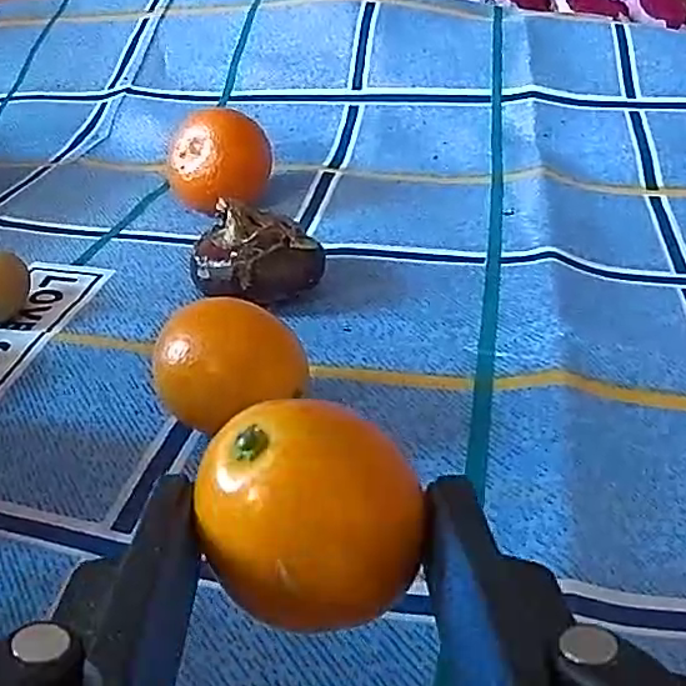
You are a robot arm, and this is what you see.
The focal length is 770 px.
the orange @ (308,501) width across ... 3.2 cm.
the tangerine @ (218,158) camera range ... 31.1 cm.
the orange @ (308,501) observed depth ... 9.8 cm.
